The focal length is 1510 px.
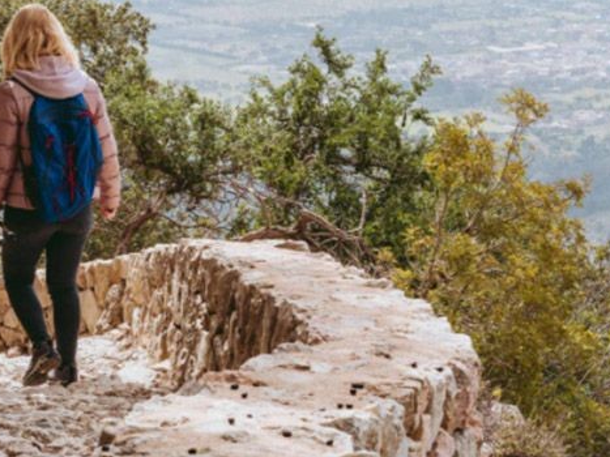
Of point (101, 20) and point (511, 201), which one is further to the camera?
point (101, 20)

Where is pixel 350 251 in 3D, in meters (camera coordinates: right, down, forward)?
(0.42, 0.21, 14.20)

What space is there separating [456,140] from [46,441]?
5.02 m

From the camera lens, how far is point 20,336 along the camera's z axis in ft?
46.9

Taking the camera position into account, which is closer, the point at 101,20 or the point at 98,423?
the point at 98,423

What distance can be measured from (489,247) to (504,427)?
9.24 ft

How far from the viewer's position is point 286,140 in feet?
66.8

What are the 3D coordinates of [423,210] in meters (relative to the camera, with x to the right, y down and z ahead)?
(1.51, -0.23, 19.35)

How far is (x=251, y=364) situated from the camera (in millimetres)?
6118

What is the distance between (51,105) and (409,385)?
2916mm

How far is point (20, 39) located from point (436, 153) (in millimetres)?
4401

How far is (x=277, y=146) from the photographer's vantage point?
20.1 metres

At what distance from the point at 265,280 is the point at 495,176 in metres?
3.90

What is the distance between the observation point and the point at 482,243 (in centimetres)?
1194

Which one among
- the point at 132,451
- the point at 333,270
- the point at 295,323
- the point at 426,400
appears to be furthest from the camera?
the point at 333,270

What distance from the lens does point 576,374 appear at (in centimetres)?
1400

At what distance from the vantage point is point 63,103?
790 centimetres

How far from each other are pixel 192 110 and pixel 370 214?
2987mm

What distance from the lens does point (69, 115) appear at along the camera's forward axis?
792 centimetres

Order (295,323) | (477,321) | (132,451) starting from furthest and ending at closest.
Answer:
(477,321) > (295,323) > (132,451)

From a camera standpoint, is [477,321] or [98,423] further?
[477,321]

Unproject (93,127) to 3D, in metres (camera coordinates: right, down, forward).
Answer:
(-1.14, -0.54, 8.04)

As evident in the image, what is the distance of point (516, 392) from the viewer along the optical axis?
11.2 meters
